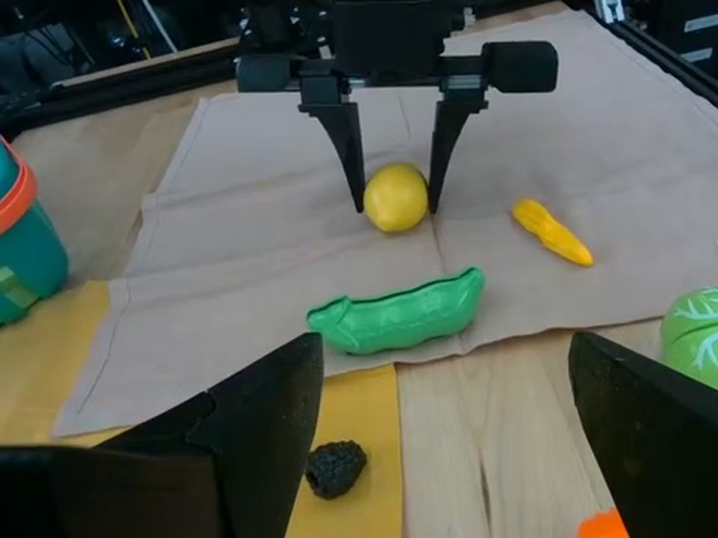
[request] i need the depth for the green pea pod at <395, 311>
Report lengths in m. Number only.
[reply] 0.245
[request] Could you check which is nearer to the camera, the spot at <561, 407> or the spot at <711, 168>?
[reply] spot at <561, 407>
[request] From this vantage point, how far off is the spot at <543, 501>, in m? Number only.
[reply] 0.186
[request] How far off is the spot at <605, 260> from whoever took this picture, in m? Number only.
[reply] 0.265
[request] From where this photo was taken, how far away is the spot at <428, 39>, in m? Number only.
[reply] 0.232
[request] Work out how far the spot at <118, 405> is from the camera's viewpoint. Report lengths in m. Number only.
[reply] 0.279
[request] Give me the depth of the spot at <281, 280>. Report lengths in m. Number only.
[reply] 0.322
